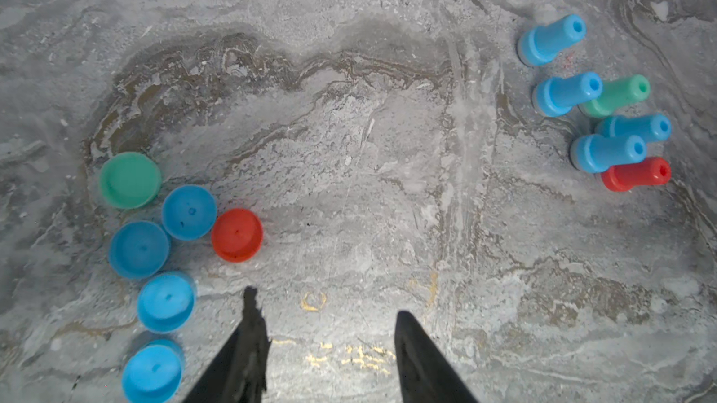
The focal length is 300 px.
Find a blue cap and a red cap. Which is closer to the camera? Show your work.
Blue cap: pixel (140, 240), depth ≈ 15.1 cm
Red cap: pixel (649, 173), depth ≈ 19.9 cm
Comparison: 15.1 < 19.9
Answer: blue cap
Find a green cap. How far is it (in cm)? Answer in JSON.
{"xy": [626, 90], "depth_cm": 20.2}
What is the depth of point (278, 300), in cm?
16.7
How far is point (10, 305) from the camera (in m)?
0.140
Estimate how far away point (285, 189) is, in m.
0.175
